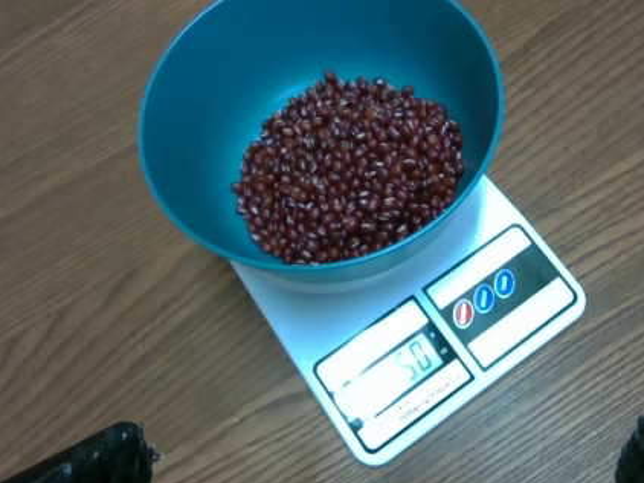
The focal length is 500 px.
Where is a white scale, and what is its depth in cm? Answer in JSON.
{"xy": [405, 341], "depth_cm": 26.7}
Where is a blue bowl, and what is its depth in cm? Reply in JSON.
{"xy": [258, 46], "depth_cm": 27.5}
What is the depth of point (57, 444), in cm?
28.2
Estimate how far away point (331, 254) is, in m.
0.26
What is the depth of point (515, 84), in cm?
34.2
